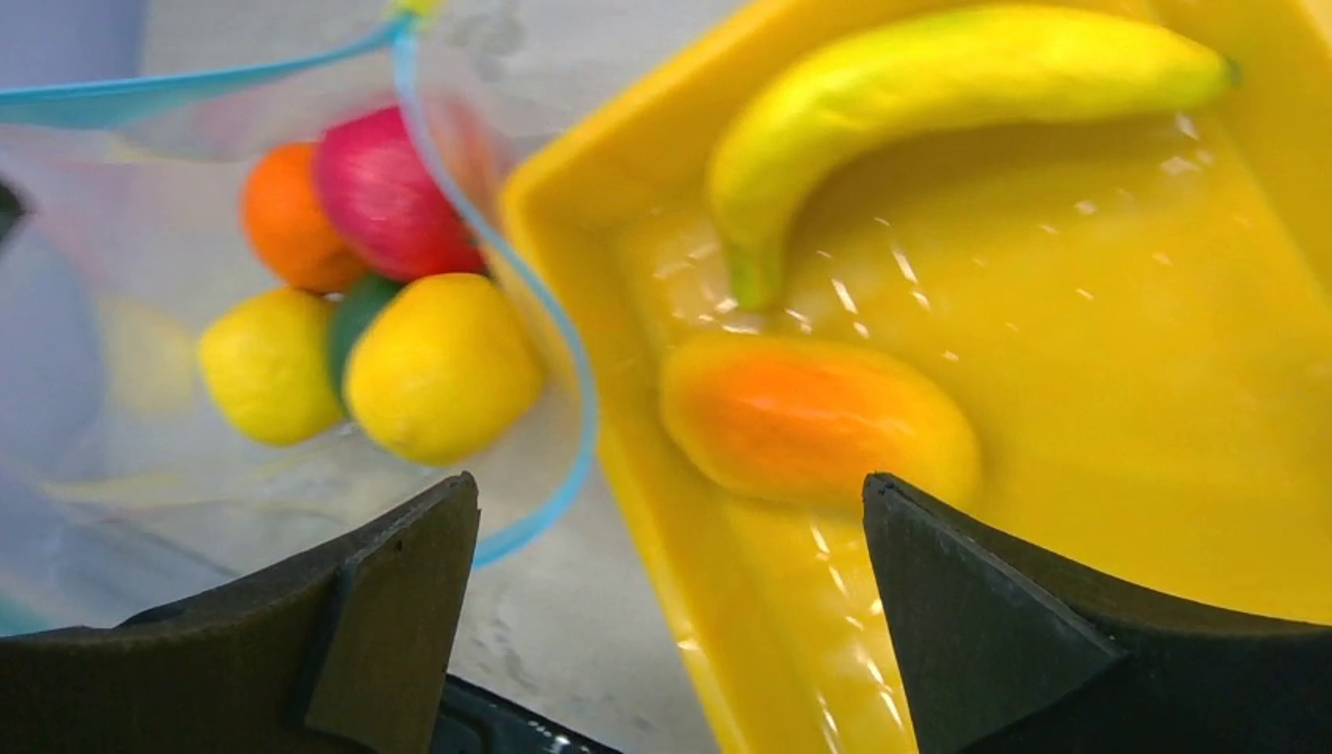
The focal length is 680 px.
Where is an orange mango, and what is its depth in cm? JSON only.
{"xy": [797, 415], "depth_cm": 22.9}
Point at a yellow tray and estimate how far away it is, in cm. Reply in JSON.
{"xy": [756, 566], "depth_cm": 28.7}
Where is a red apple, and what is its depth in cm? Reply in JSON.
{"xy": [390, 211], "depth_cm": 25.8}
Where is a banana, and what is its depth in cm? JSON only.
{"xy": [977, 66], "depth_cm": 19.0}
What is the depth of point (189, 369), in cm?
43.9
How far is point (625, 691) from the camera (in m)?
0.319
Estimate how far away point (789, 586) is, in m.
0.283
